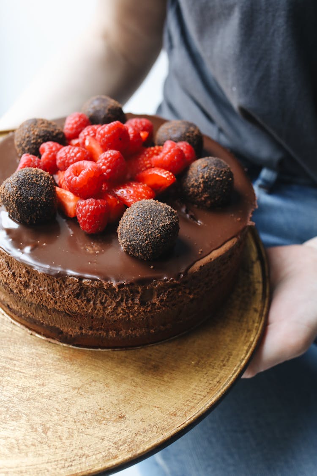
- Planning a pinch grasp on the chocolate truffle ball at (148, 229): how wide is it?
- My estimate is 1.5 inches.
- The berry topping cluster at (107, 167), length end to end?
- 4.4 inches.
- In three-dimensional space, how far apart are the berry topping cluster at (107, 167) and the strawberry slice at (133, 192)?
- It's about 0.9 inches.
